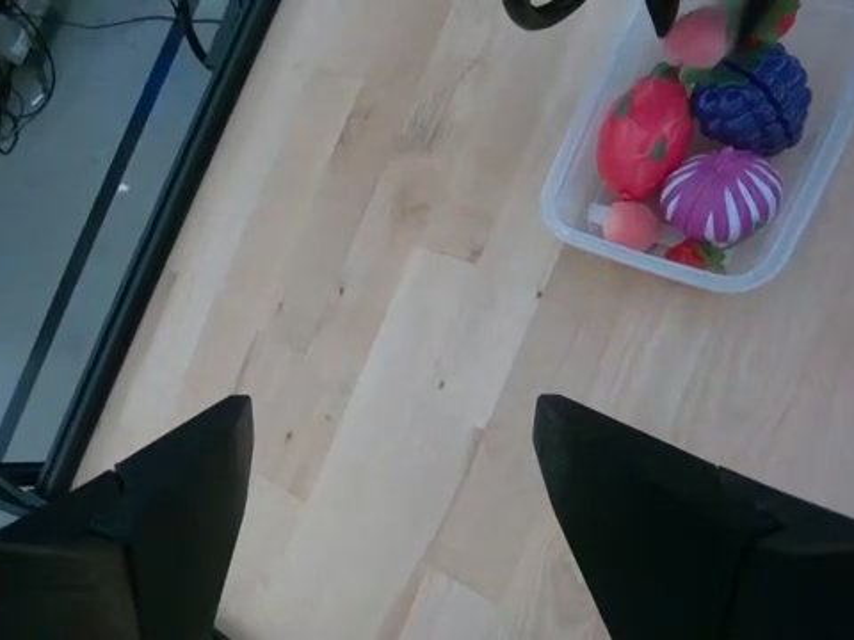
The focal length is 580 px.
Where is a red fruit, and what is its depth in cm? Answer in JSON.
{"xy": [648, 125], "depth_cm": 31.0}
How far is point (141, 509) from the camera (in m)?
0.064
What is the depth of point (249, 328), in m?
0.445
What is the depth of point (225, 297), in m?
0.460
